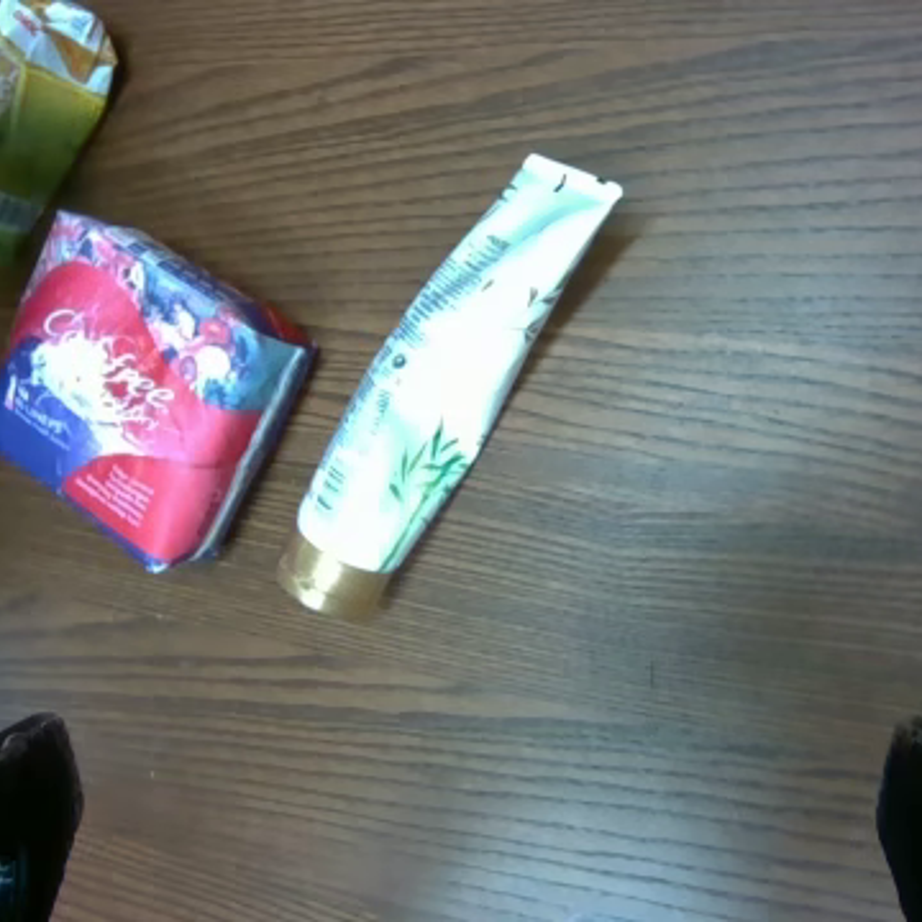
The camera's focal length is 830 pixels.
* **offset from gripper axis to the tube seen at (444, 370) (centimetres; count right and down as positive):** -1.4, 3.6
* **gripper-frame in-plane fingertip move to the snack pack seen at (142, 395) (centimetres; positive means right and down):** -14.5, 5.3
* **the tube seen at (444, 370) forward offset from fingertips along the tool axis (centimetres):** 24.6
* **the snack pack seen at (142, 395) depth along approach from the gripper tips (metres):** 0.262
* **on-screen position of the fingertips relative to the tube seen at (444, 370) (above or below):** below
